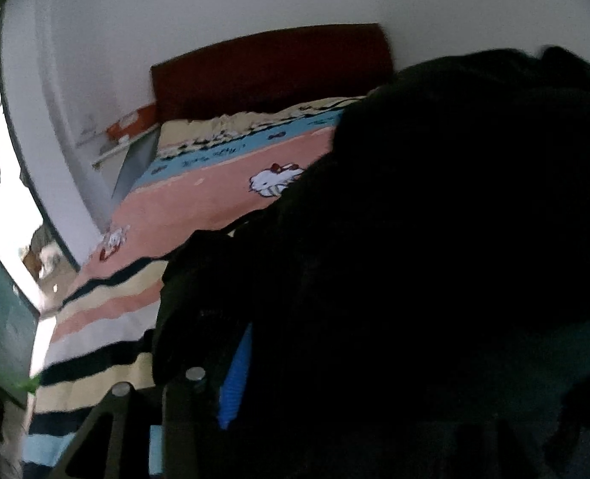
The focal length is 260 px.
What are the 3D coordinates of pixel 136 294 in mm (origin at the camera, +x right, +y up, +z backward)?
(-224, -74, -316)

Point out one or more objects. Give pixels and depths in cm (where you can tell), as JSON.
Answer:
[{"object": "orange box", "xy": [133, 124], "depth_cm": 107.8}, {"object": "bulky black coat", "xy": [456, 246]}, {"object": "bedspread", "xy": [107, 309], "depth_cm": 29.9}, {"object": "headboard", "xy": [273, 71], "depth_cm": 125.3}]

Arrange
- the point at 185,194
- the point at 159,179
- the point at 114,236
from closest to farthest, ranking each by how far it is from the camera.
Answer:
1. the point at 114,236
2. the point at 185,194
3. the point at 159,179

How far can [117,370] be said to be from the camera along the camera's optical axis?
216 mm

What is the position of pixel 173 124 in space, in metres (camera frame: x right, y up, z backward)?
(-0.668, 0.638, -1.227)

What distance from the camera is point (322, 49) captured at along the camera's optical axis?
1237 millimetres

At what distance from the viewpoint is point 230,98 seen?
1.27 metres

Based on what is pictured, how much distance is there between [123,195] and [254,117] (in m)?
0.80

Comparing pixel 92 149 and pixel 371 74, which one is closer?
pixel 92 149

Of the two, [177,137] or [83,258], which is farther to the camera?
[177,137]

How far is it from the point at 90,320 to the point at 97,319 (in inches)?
0.86

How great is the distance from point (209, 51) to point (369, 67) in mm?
957

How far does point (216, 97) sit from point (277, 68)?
0.38m

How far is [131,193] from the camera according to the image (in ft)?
2.69

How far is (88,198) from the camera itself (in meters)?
0.90

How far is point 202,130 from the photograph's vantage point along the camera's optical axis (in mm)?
1210

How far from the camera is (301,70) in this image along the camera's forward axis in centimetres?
127.7

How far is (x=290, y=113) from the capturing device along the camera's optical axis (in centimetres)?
123.1
